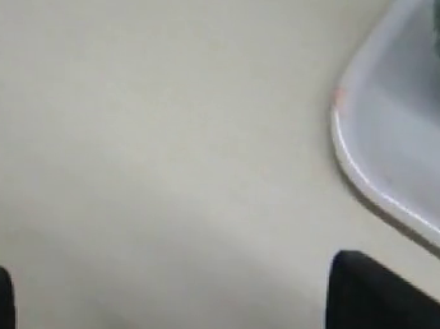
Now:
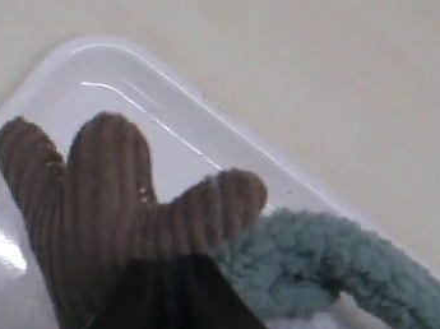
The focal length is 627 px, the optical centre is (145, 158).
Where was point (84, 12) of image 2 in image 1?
out of view
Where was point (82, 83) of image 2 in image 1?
out of view
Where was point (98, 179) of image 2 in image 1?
out of view
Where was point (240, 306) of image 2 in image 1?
on the gripper
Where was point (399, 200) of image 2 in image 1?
out of view
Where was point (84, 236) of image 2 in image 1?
out of view
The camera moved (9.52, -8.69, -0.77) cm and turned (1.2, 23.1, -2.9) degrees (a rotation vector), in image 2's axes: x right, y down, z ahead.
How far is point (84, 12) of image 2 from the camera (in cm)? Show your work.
Match in image 1: out of view, so can't triangulate
Estimated depth ≈ 27.5 cm
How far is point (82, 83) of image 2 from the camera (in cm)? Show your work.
Match in image 1: out of view, so can't triangulate
Estimated depth ≈ 26.6 cm
